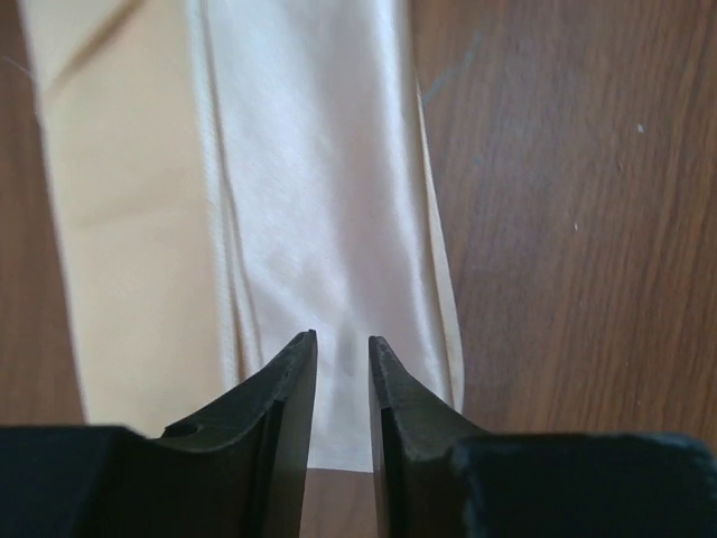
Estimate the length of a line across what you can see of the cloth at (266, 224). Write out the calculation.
True span ≈ 17.9 cm
Endpoints: (62, 255), (435, 199)
Apparent span = √((435 − 62)² + (255 − 199)²) = 377 px
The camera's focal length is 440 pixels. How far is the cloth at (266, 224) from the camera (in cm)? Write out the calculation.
Depth = focal length × true span ÷ apparent span = 440 × 17.9 ÷ 377 = 20.9 cm
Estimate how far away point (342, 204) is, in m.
0.196
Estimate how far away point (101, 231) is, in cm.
20.5
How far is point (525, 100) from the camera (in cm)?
18.8
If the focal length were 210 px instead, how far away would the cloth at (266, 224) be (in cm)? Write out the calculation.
Depth = focal length × true span ÷ apparent span = 210 × 17.9 ÷ 377 = 10.0 cm
